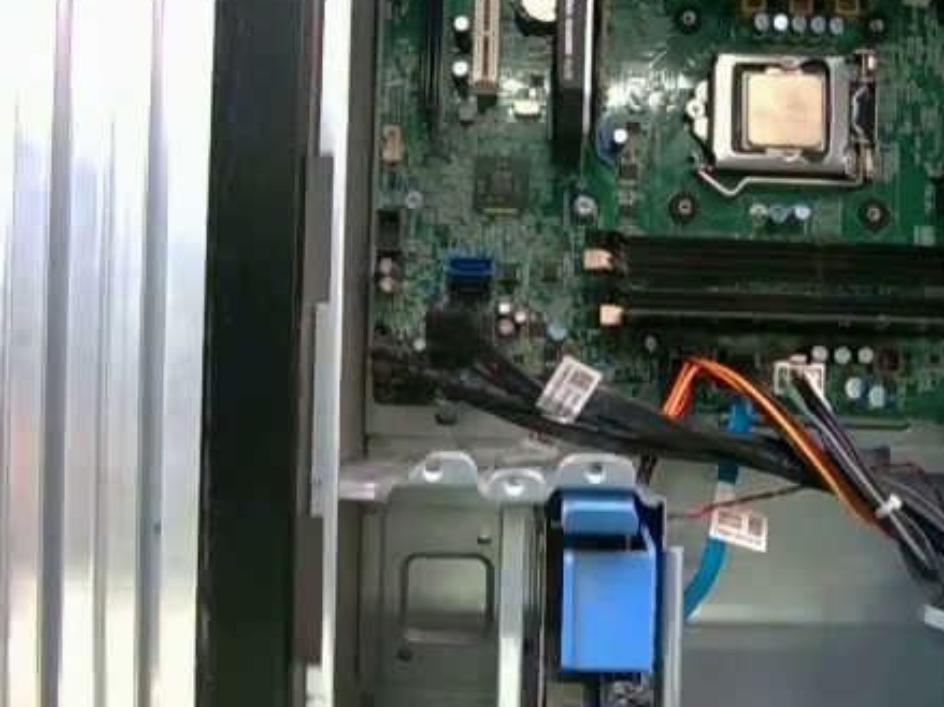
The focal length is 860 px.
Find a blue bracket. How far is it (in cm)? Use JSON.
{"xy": [611, 564], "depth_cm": 19.1}
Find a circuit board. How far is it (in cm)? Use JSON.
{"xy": [757, 192], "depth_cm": 33.2}
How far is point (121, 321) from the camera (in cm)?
34.5
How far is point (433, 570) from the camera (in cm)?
34.2
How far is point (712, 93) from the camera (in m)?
0.33
